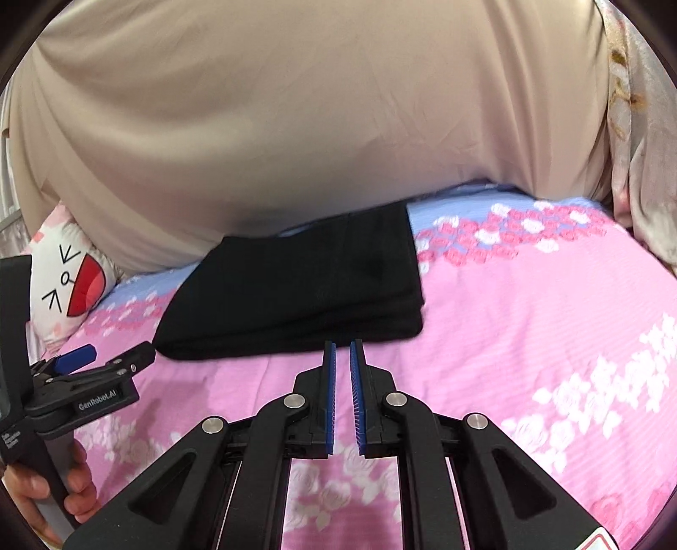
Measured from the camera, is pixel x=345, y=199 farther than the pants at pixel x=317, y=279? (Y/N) Y
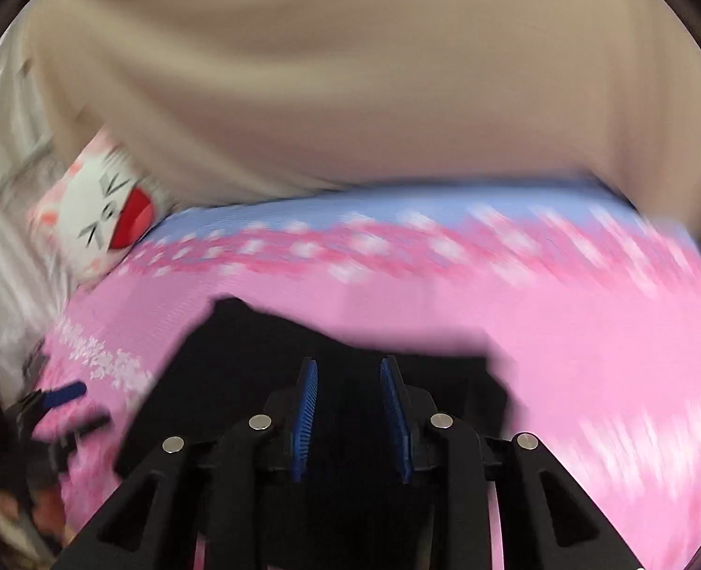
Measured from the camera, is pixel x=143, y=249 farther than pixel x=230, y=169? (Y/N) Y
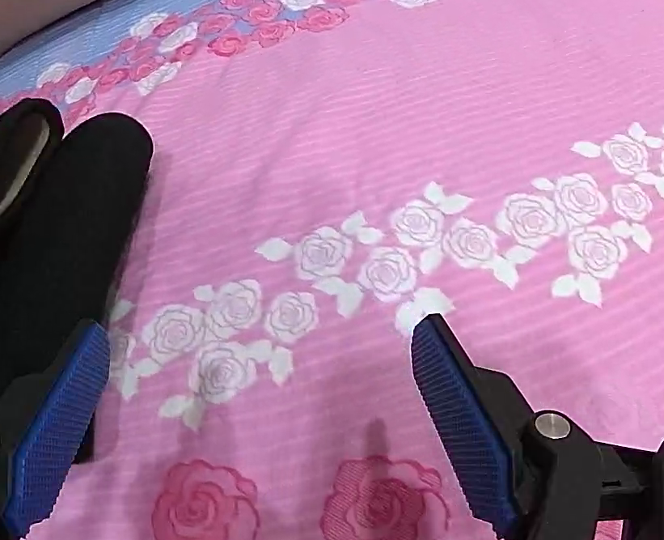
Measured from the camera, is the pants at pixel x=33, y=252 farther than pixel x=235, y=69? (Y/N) N
